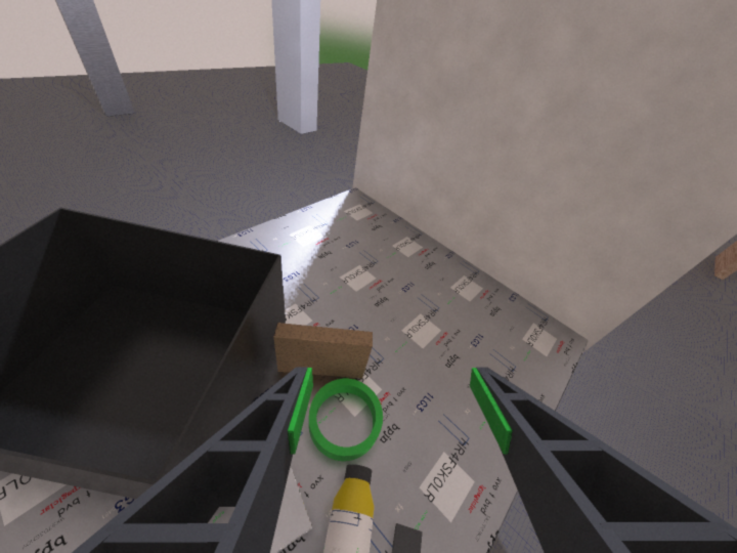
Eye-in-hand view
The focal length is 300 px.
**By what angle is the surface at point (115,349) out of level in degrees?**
0

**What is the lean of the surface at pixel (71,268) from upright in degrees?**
0

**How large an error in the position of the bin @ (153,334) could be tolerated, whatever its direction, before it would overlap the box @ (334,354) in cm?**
1.5

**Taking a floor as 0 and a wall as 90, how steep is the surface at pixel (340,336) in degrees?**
0

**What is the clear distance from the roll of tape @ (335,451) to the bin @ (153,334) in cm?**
7.8

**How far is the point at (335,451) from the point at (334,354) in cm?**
11.1

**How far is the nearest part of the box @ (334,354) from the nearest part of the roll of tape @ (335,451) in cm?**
1.3

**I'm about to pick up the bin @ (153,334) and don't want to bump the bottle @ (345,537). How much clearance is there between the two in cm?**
12.9

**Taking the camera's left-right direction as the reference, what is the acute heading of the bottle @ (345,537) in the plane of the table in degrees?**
81

